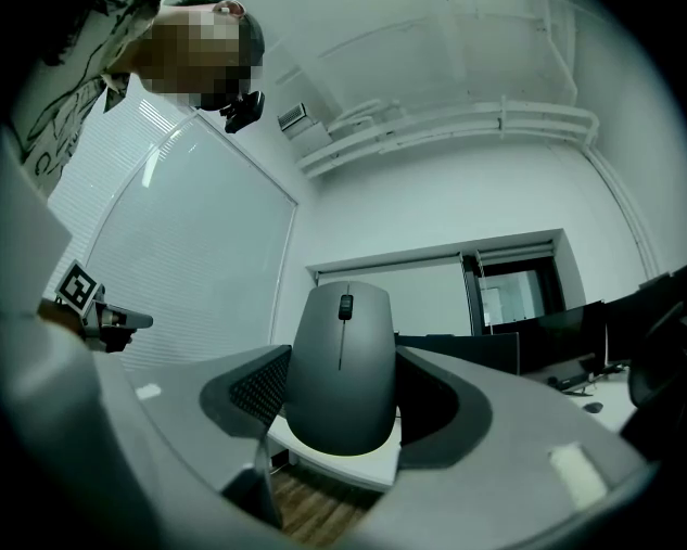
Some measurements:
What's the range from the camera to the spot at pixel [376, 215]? about 135 centimeters
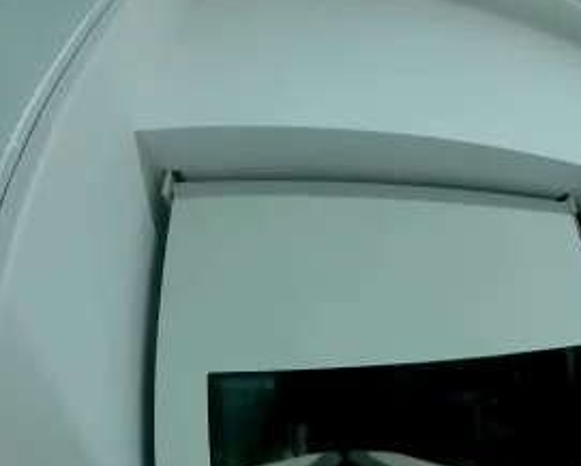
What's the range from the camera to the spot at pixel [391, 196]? about 85 centimeters
